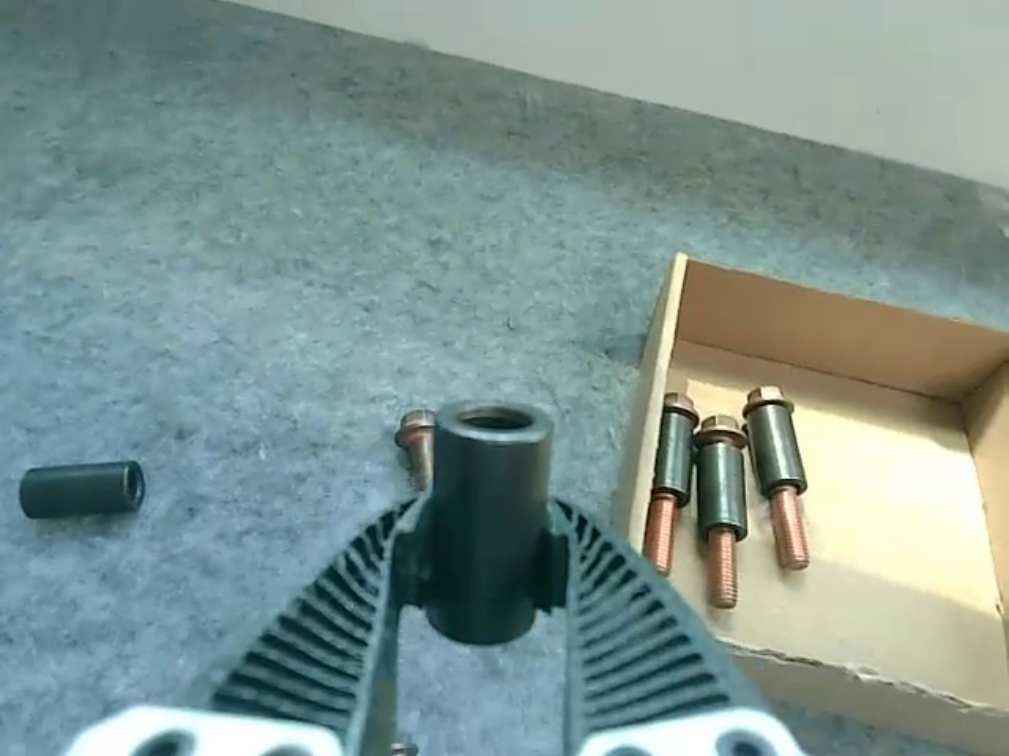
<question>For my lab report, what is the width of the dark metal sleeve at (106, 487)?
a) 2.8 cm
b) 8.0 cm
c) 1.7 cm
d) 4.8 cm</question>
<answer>c)</answer>
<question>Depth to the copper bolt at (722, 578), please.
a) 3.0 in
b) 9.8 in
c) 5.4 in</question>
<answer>b)</answer>
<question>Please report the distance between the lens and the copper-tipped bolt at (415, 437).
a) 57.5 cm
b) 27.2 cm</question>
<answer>b)</answer>
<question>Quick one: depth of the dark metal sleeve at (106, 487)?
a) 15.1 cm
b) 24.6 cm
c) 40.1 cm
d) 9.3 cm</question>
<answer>b)</answer>
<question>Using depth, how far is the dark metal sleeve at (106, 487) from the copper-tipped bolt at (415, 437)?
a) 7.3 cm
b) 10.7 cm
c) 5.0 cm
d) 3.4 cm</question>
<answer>b)</answer>
